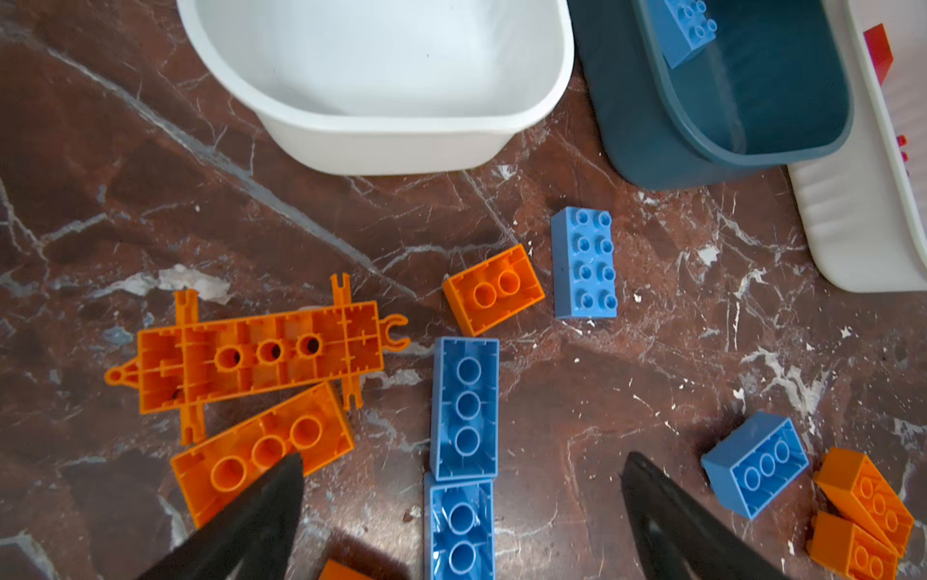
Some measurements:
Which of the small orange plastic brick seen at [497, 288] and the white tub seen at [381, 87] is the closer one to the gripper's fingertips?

small orange plastic brick

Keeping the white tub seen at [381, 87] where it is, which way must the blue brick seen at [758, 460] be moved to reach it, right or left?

left

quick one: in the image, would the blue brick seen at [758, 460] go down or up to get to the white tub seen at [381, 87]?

up

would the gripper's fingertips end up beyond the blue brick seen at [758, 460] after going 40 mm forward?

nope

